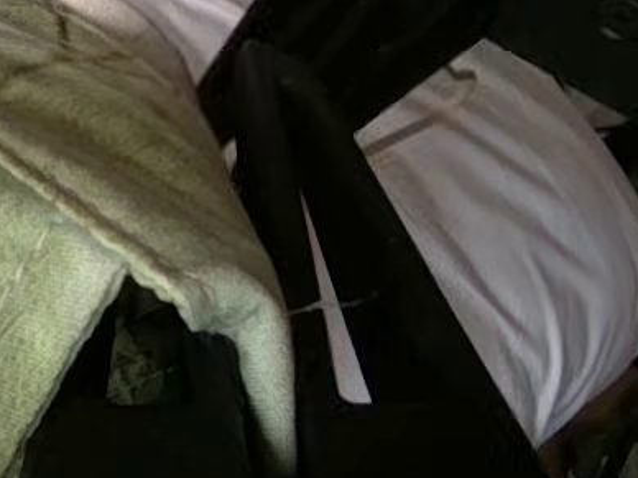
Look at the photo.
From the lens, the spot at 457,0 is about 0.202 m away.
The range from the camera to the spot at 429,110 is 0.623 m.
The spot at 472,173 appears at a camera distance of 0.626 m.
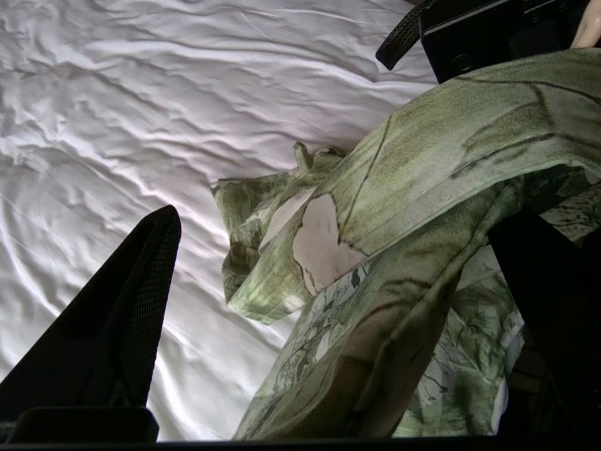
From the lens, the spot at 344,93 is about 0.613 m away.
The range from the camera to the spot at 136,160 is 0.571 m.
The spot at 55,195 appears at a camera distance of 0.545 m.
